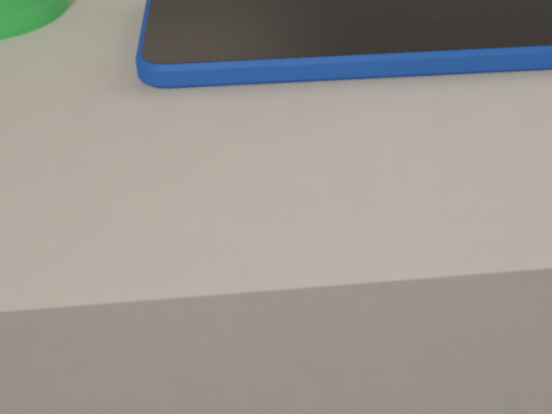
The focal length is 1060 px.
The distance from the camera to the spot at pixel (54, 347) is 24.2 cm.
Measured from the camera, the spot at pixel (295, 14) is 34.7 cm away.
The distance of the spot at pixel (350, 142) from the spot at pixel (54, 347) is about 10.0 cm.
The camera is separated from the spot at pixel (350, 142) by 29.2 cm.
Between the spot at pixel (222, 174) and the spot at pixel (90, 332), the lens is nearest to the spot at pixel (90, 332).
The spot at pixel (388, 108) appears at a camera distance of 30.8 cm.
